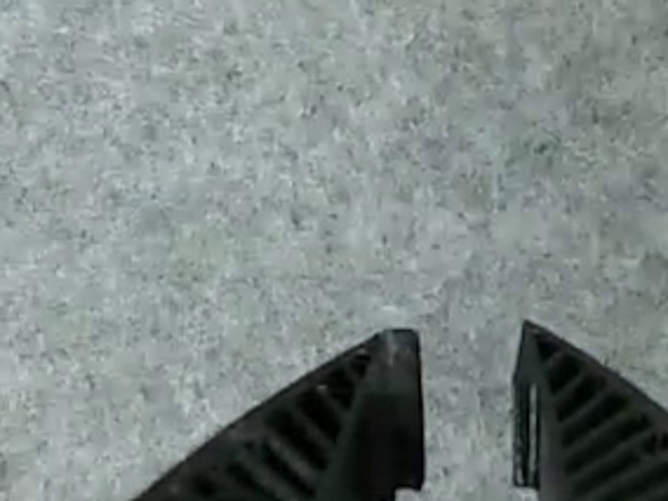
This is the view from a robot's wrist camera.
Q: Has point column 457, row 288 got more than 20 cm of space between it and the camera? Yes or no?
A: Yes.
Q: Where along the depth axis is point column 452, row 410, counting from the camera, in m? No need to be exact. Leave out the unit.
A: 0.28
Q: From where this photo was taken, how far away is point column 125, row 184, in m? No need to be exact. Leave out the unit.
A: 0.30
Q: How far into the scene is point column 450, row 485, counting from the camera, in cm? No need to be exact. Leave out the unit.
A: 28
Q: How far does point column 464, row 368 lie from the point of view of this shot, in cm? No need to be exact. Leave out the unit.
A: 28
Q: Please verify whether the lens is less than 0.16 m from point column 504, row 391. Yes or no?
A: No.
